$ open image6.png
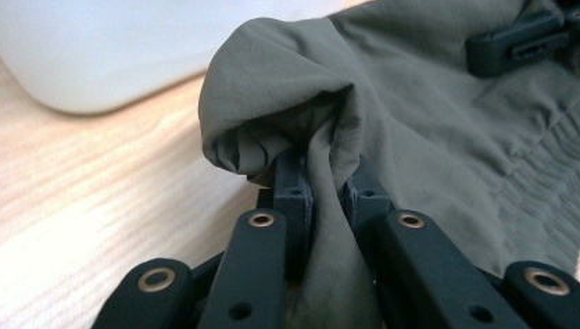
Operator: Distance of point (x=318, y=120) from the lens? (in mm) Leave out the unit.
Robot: 98
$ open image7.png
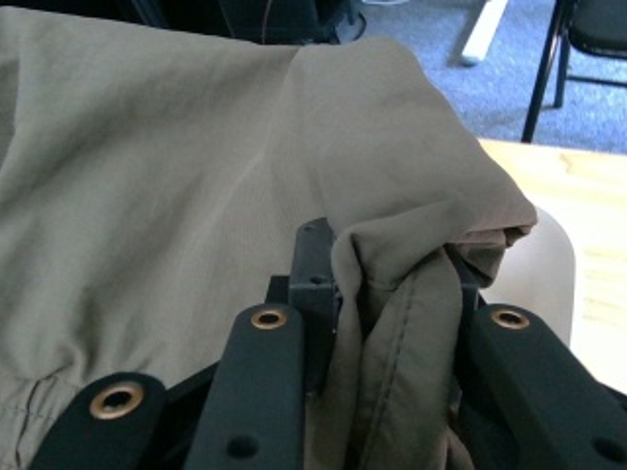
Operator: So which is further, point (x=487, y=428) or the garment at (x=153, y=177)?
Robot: garment at (x=153, y=177)
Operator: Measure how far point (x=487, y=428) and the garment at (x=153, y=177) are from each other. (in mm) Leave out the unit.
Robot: 131
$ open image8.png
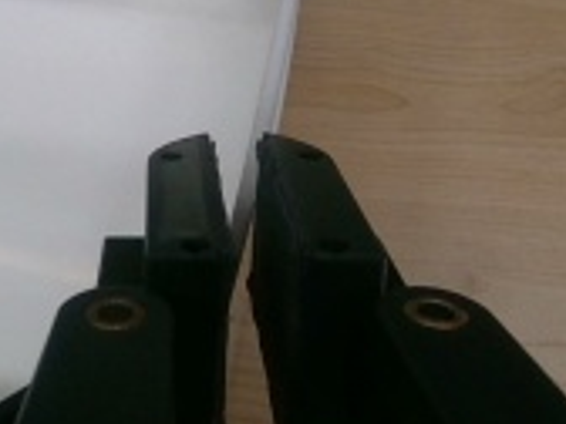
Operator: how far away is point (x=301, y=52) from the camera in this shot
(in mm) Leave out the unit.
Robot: 245
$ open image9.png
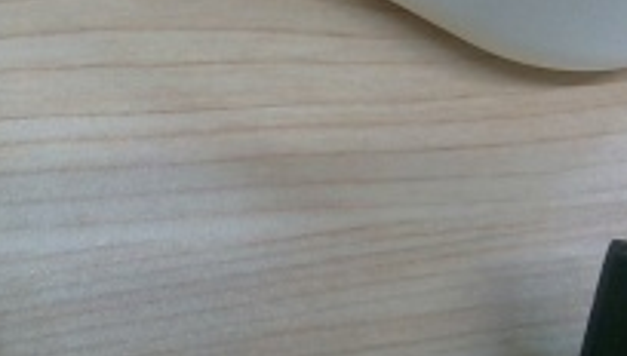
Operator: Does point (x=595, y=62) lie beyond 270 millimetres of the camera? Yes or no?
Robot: no
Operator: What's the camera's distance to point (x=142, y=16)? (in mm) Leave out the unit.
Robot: 123
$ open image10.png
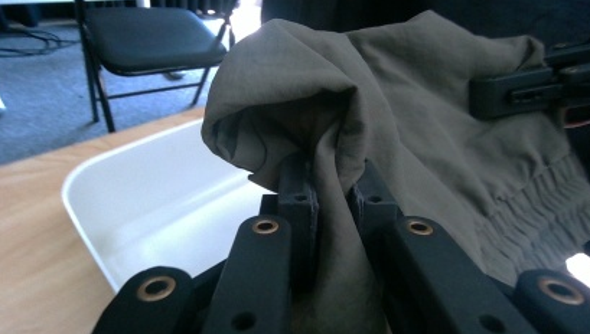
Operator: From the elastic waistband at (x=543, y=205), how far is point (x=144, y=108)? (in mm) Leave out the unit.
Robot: 1469
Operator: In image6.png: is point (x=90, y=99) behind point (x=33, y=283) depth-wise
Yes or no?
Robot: yes
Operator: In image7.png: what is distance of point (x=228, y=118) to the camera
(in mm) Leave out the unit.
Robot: 149
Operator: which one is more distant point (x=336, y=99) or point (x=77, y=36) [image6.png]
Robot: point (x=77, y=36)
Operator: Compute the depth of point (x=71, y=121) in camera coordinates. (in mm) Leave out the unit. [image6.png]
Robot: 163
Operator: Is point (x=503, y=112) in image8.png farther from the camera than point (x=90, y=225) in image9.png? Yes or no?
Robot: yes
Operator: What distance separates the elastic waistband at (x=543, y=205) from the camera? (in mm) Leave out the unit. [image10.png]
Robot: 187
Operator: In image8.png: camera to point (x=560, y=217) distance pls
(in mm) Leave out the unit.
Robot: 219
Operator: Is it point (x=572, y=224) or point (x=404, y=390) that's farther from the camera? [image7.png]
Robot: point (x=572, y=224)
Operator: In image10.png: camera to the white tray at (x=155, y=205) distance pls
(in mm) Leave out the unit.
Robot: 313
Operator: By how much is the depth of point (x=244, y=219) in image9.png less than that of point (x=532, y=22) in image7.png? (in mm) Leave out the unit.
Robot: 1344
